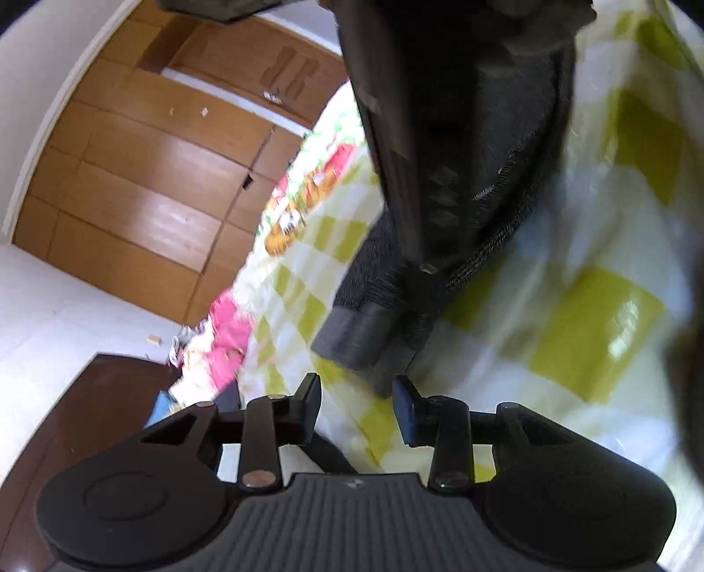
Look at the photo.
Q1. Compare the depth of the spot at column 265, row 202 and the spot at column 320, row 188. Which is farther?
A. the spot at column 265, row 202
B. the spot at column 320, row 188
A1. A

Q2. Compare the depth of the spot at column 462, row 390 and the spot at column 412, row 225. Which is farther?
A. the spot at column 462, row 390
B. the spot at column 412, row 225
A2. A

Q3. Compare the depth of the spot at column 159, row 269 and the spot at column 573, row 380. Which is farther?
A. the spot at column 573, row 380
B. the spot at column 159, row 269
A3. B

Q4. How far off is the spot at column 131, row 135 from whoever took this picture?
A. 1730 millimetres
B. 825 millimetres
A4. A

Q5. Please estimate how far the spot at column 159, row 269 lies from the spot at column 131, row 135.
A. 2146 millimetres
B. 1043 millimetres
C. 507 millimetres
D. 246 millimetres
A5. B

